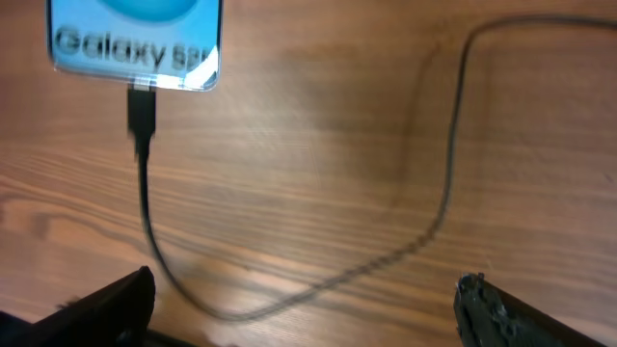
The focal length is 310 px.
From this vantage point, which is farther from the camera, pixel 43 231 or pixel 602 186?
pixel 43 231

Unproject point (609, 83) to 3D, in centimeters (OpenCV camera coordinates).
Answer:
(24.0, -7.0, 24.5)

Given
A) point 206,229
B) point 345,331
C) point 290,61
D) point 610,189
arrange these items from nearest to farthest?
point 610,189 → point 345,331 → point 290,61 → point 206,229

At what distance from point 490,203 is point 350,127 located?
14.5 cm

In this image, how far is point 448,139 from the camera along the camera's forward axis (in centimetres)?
28.5

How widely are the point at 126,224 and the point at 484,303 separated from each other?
0.458 m

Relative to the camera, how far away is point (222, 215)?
1.225 feet

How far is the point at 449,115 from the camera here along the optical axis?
28.6 centimetres

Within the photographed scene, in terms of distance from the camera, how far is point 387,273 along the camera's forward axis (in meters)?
0.303

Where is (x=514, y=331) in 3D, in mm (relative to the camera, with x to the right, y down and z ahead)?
(47, 36, 70)

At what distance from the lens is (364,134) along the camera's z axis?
0.313 meters

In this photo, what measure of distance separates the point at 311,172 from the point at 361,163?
0.174 feet

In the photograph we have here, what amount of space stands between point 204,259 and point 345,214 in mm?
187

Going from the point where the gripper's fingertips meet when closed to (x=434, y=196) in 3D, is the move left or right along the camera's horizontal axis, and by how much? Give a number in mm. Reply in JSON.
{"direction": "right", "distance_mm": 120}

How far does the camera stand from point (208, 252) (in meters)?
0.380

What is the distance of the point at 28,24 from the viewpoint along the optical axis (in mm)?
524

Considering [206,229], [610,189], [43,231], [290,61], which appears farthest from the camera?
[43,231]

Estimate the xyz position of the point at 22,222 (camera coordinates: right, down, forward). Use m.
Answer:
(-0.472, 0.083, 0.517)

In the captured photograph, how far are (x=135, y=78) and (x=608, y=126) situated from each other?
333mm

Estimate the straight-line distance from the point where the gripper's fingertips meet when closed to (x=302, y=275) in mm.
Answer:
252

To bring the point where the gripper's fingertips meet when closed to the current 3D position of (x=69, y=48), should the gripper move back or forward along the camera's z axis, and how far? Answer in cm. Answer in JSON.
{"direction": "forward", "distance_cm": 3.9}

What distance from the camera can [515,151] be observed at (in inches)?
10.48

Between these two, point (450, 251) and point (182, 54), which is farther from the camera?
point (450, 251)

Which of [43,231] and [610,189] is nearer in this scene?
[610,189]

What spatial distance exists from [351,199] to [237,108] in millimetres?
170

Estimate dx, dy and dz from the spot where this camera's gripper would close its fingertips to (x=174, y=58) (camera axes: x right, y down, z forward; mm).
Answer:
(-60, -87, 48)

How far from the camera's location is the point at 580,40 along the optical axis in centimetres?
25.2
